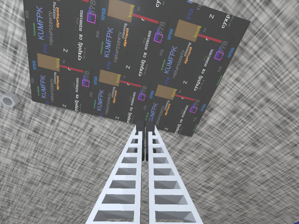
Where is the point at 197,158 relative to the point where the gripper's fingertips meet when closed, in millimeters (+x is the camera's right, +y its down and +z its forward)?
(96, 77, 148)

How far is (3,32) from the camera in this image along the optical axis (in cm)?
19.0

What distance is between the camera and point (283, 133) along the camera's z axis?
0.275 meters

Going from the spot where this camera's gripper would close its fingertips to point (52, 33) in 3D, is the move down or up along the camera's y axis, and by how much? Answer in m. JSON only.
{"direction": "up", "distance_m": 0.105}

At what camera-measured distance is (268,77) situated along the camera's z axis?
0.744 ft

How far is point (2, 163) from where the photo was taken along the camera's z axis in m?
0.297

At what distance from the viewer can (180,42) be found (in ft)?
0.620

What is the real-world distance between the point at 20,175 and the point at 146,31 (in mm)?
373

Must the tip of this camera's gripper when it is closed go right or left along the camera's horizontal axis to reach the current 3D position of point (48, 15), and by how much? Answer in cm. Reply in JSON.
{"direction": "left", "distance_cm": 11.0}

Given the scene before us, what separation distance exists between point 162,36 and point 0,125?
299 mm

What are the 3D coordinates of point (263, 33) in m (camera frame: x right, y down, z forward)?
(0.142, -0.098, 0.199)

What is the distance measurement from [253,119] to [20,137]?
0.399 m

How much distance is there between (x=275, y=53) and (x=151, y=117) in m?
0.186

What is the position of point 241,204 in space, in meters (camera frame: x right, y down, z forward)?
(0.216, 0.219, 0.374)

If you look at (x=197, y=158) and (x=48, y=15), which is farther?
(x=197, y=158)

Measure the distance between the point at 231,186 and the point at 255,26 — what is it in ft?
1.008

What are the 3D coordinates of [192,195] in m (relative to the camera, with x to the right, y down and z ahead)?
(0.097, 0.189, 0.354)

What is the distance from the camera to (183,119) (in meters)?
0.241

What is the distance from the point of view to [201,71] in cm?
20.6

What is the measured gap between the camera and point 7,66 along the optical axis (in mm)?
209

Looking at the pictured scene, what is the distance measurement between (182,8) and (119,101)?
13.6cm

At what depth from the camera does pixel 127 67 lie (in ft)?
0.660
